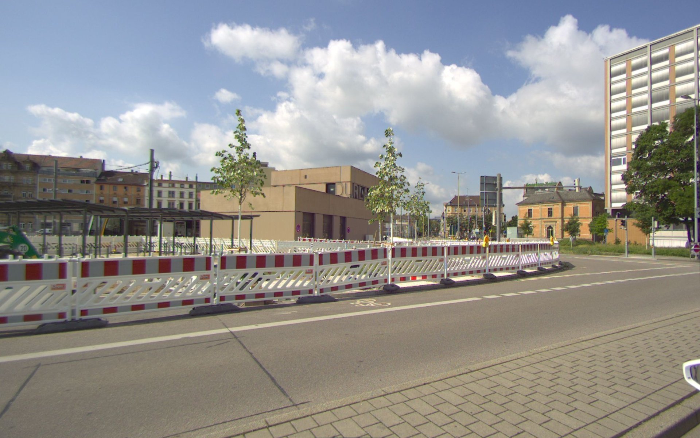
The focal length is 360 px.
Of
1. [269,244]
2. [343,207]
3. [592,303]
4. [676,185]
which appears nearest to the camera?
[592,303]

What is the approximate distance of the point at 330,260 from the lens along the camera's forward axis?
27.4 feet

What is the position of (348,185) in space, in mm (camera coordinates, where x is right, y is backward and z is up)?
(-393, -33425, 3181)

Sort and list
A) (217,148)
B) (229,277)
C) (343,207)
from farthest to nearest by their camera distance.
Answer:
(343,207), (217,148), (229,277)

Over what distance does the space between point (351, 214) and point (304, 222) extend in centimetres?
793

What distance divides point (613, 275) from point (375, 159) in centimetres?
977

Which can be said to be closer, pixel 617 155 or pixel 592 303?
pixel 592 303

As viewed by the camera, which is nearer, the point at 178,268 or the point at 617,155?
the point at 178,268

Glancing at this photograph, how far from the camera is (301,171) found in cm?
3571

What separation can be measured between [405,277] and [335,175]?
25084mm

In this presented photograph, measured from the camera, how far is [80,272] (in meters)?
5.79

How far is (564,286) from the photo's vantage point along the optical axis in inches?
383

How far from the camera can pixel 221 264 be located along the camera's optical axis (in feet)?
23.1

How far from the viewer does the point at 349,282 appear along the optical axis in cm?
866

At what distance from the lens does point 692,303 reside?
6.78 m

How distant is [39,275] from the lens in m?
5.54

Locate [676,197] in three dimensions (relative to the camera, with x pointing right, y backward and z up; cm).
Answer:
(3764, -4175, 271)

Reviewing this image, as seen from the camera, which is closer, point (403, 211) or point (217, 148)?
point (217, 148)

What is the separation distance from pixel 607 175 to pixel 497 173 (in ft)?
207

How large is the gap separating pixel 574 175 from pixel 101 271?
3420 centimetres

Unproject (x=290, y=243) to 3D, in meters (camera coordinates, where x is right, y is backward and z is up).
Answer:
(-3.77, -21.89, -1.28)

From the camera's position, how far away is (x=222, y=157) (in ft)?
43.7

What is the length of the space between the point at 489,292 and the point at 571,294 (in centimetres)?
180
